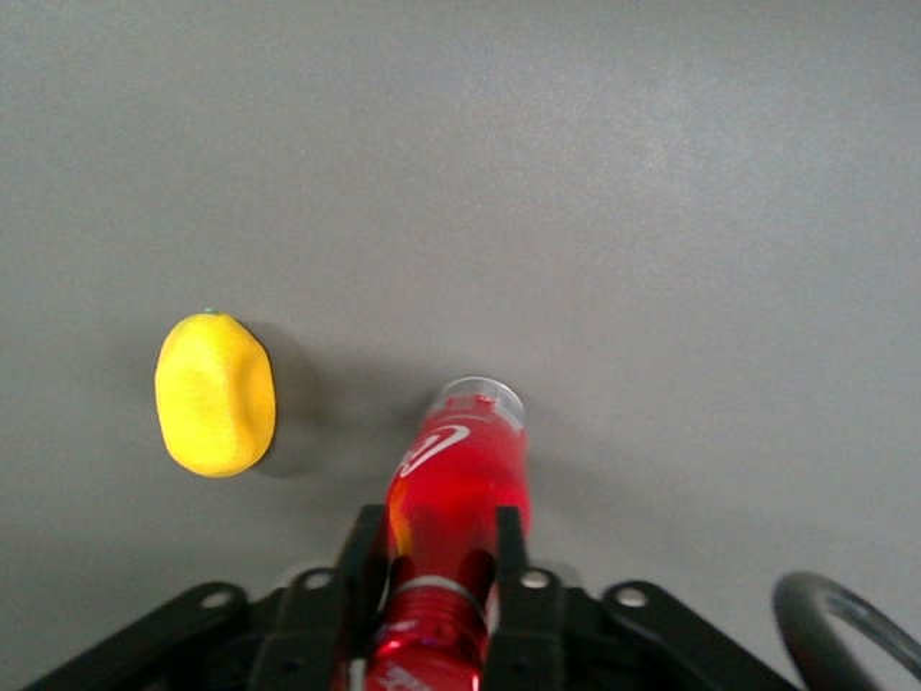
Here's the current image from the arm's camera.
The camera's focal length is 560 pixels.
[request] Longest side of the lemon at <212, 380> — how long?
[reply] about 8 cm
